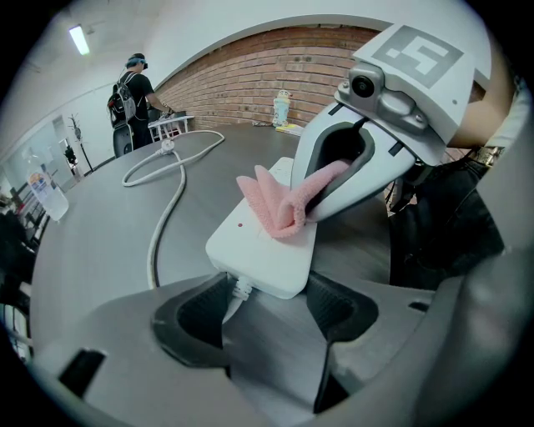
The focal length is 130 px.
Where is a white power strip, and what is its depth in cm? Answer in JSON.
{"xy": [239, 248], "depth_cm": 9.5}
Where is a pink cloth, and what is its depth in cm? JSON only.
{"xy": [269, 196], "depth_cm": 12.7}
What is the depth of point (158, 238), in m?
0.122
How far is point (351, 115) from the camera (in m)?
0.100
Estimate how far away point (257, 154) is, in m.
0.315
